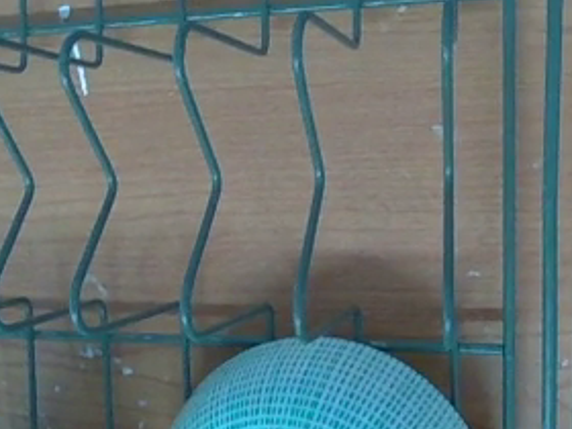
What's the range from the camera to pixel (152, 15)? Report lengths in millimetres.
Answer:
278 millimetres.
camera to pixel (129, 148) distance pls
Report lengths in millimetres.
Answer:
286 millimetres.
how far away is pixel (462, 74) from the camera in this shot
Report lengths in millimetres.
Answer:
250 millimetres.
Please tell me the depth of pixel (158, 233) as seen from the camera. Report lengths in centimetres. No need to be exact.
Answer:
29 centimetres.
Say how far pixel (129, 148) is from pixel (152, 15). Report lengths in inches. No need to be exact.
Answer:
2 inches.
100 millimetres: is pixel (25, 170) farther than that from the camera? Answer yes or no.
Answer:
Yes.
